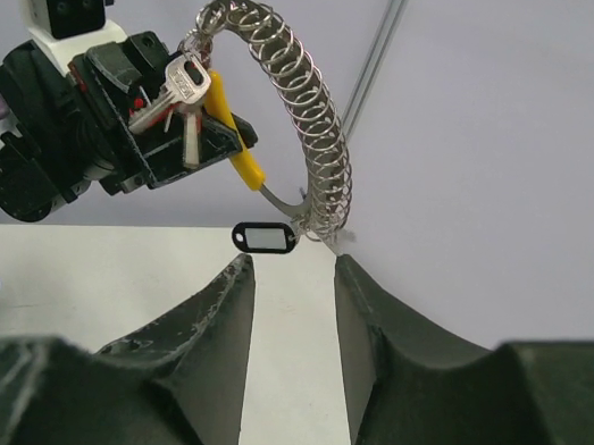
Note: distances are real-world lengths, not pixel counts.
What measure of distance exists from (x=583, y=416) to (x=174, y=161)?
281 millimetres

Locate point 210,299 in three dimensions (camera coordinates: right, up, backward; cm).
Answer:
(-2.0, -1.7, -10.1)

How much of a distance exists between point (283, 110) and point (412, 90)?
278 millimetres

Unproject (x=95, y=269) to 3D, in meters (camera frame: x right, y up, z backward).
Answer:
(-0.325, -0.076, -0.715)

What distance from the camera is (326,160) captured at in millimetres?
224

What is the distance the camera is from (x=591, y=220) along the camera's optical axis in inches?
25.21

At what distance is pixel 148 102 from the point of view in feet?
0.907

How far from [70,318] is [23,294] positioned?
0.079m

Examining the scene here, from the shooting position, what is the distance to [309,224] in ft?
0.822

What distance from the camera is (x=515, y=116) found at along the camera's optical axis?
73.5 centimetres

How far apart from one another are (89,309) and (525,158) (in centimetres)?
71.8

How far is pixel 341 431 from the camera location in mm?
603

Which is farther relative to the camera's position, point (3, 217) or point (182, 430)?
point (3, 217)

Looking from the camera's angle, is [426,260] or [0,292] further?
[426,260]

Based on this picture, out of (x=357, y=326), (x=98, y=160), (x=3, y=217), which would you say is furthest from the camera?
(x=3, y=217)

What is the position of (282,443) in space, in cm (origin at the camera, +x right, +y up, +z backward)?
(-1.8, -27.5, -55.6)

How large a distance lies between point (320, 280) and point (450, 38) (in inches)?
21.37

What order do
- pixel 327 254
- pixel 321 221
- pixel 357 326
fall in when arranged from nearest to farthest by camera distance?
1. pixel 357 326
2. pixel 321 221
3. pixel 327 254

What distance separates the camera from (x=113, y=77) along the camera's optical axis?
0.277 m

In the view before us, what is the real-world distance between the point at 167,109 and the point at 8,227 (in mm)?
622

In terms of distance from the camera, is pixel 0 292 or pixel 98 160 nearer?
pixel 98 160

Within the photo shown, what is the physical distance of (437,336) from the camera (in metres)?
0.082

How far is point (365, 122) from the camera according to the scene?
102.3cm
